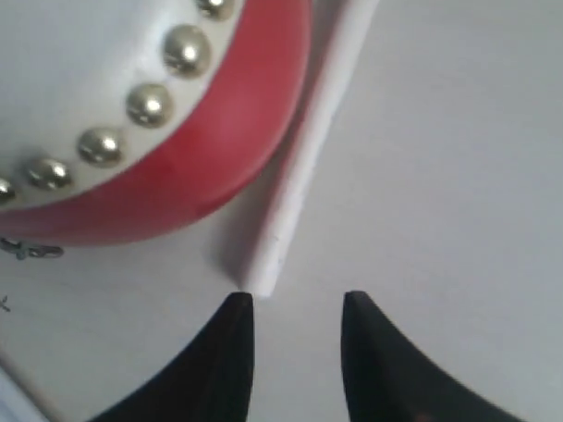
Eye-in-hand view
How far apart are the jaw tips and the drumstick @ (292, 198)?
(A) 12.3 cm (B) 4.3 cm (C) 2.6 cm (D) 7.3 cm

D

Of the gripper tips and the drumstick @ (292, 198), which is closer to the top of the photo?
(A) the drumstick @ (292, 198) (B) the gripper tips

A

